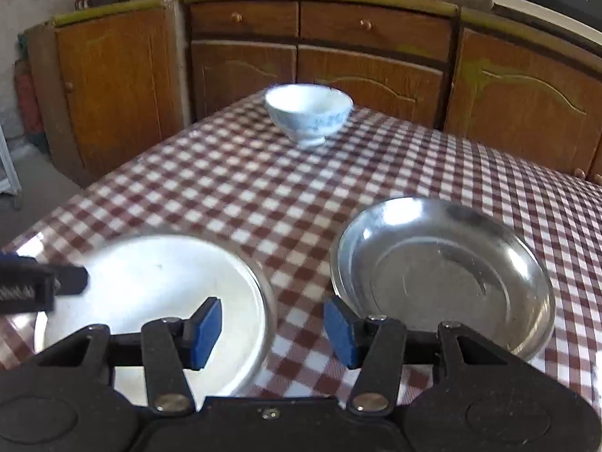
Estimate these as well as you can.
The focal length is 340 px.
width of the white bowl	4 inches
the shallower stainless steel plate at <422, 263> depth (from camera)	12 inches
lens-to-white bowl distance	17 inches
